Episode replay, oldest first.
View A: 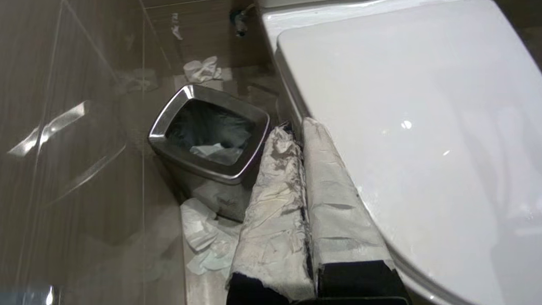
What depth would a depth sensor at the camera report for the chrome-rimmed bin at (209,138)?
889 millimeters
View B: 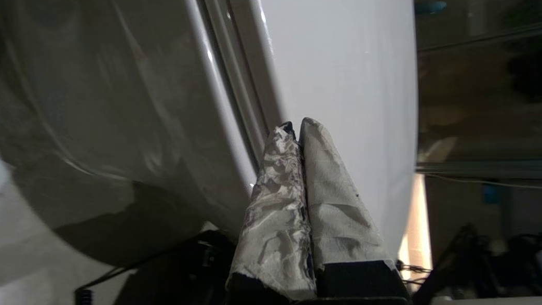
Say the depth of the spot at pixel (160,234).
677 millimeters
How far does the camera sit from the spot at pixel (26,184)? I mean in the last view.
522 millimeters
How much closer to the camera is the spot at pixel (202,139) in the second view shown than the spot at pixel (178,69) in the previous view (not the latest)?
898 millimeters
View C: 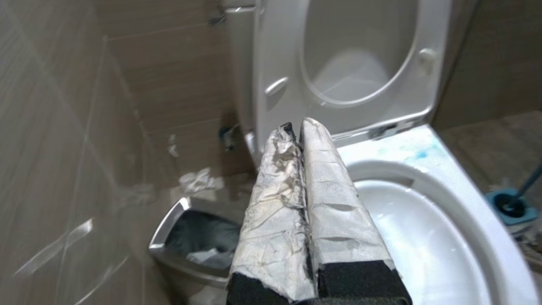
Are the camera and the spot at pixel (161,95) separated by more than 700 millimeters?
yep
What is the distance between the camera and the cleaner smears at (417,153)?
731 millimeters
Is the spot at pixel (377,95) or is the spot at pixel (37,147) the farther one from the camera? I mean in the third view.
the spot at pixel (377,95)
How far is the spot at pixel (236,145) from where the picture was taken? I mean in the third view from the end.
866 millimeters
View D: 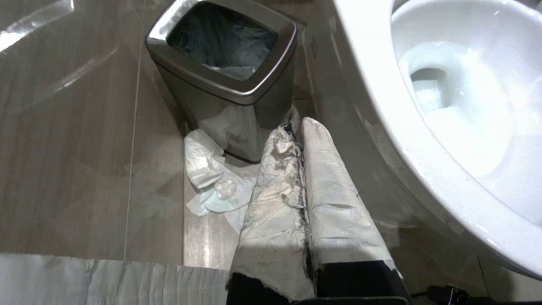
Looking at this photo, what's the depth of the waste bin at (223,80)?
557 millimeters
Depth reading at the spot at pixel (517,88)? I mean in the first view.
544 millimeters
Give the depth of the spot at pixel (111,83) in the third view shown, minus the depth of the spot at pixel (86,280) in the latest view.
632 millimeters
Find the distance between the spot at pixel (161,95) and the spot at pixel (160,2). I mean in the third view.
276 millimeters
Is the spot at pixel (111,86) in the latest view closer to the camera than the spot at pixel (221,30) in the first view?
yep
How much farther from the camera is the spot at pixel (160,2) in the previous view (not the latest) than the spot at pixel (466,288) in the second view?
254 millimeters
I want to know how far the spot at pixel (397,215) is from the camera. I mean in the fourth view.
702 millimeters
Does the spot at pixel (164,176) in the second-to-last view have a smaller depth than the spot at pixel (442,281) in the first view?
nope
